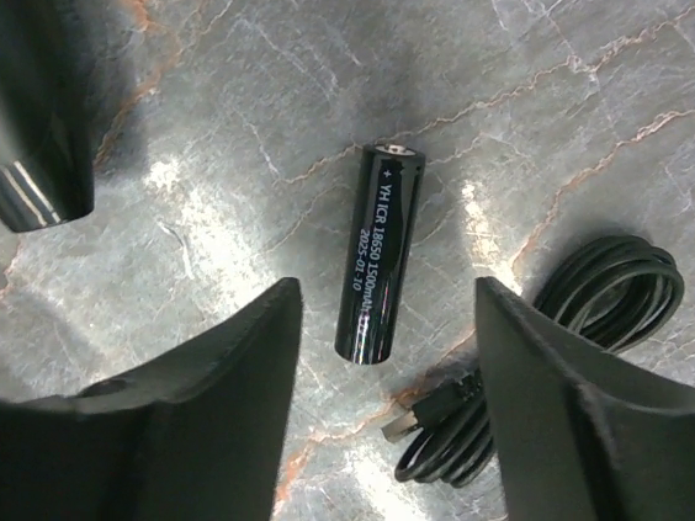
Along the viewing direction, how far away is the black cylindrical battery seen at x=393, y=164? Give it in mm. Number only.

143

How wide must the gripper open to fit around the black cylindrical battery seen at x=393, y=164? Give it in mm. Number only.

17

